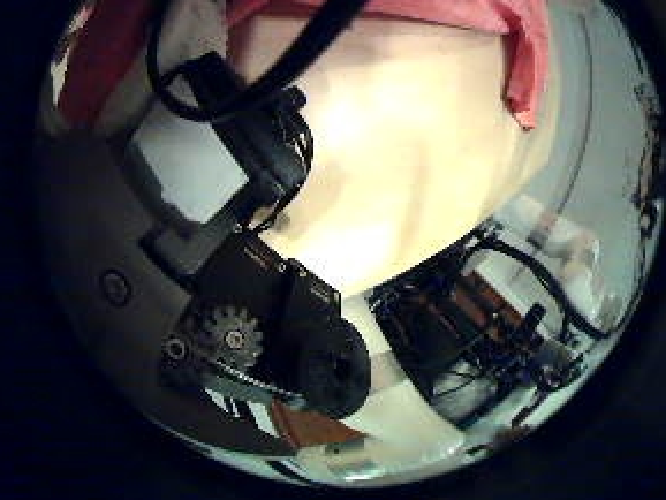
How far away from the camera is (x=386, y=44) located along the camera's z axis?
0.046m

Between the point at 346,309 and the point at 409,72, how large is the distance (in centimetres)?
25.3

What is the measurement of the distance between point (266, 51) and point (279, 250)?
5.07 inches

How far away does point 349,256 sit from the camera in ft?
0.555

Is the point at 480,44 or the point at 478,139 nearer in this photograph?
the point at 480,44

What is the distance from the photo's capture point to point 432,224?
182 mm

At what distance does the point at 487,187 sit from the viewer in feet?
0.595

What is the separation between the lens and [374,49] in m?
0.048

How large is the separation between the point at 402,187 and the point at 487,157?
13.6cm

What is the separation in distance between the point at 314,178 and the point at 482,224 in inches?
18.16

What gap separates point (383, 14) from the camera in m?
0.030

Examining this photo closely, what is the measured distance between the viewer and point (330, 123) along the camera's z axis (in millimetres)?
77

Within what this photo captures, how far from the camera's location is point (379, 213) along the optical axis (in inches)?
5.49

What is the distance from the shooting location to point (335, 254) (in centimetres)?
16.0

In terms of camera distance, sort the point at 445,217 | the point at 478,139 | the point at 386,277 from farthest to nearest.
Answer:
the point at 386,277 → the point at 445,217 → the point at 478,139

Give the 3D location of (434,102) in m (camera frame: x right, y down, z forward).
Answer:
(0.073, -0.095, 0.078)

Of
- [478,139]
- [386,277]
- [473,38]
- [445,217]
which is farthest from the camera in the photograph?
[386,277]

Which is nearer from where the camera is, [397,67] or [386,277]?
[397,67]

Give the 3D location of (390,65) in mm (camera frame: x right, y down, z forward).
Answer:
(33, -99, 56)

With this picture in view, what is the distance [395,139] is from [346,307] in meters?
0.206

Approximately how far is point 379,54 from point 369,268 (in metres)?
0.192

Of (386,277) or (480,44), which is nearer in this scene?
(480,44)

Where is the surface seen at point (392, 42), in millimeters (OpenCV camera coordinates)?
(33, -109, 44)
